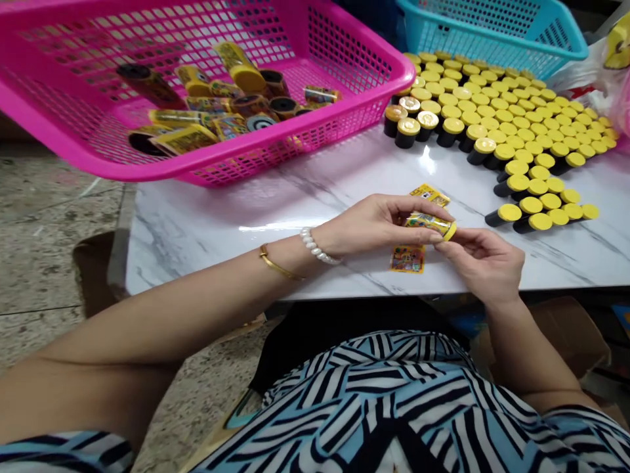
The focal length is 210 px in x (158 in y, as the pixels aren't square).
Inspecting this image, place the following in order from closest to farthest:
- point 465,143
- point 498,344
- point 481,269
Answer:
point 481,269
point 498,344
point 465,143

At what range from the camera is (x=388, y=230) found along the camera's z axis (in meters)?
0.19

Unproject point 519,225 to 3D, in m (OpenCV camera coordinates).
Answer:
(0.292, -0.021, 0.230)

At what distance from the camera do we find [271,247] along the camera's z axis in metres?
0.23

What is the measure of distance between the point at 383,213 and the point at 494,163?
247 mm

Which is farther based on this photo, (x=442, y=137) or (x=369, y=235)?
(x=442, y=137)

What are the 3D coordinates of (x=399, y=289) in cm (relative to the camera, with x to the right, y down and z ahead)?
(9.8, 9.0, 25.2)

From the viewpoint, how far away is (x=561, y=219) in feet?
0.60

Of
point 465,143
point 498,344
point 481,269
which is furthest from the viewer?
point 465,143

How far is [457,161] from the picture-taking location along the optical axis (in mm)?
282

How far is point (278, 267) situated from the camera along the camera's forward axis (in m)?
0.22

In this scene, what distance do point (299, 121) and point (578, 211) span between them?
0.39m

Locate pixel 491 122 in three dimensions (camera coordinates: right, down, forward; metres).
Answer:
(0.249, -0.232, 0.245)

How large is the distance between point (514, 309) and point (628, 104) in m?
0.48

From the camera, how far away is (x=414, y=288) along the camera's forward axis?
0.809 feet

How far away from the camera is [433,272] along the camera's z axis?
9.67 inches

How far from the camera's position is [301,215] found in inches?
12.00

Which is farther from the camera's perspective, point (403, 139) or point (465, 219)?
point (403, 139)

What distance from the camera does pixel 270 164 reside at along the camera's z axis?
1.051 feet

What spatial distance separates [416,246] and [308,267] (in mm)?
135

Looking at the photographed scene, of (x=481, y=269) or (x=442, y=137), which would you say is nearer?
(x=481, y=269)

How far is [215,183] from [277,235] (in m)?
0.10

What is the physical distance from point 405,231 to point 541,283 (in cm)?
24.9
